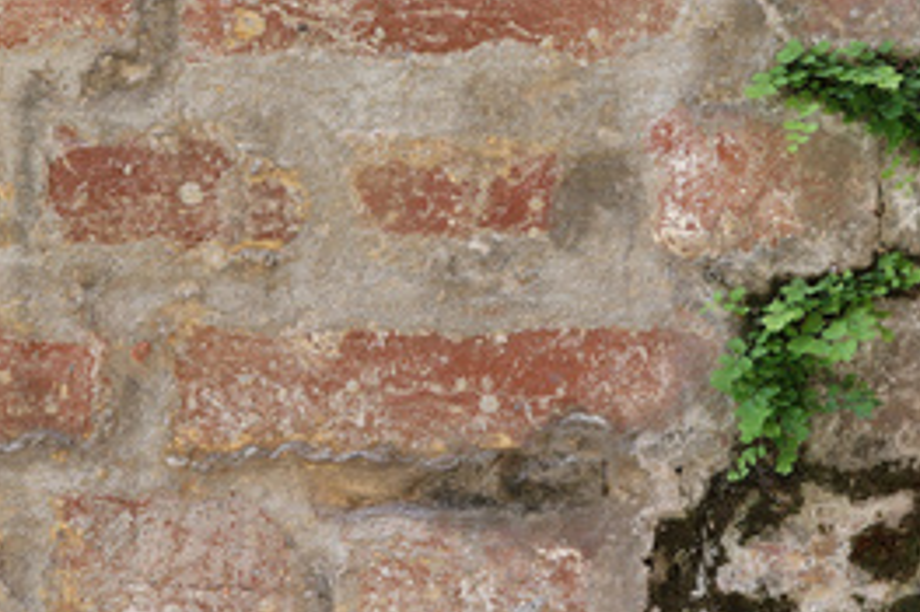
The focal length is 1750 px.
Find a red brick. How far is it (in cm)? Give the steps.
Pixel: (418, 386)
Endpoints: (180, 400), (697, 372)
Span in pixels = √((697 - 180)² + (400 - 372)²) = 518 px
Physical span ≈ 22.6 cm
Depth = focal length × physical span / span in pixels = 1750 × 22.6 / 518 = 76.4 cm
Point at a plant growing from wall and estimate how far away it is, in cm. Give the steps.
Pixel: (802, 354)
Endpoints: (729, 477), (886, 253)
Span in pixels = √((886 - 729)² + (477 - 253)²) = 274 px
Physical span ≈ 11.8 cm
Depth = focal length × physical span / span in pixels = 1750 × 11.8 / 274 = 75.4 cm
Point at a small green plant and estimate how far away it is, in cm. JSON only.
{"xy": [876, 92], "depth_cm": 75.2}
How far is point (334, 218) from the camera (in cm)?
76.0
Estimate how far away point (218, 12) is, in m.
0.758
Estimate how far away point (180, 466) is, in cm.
76.6
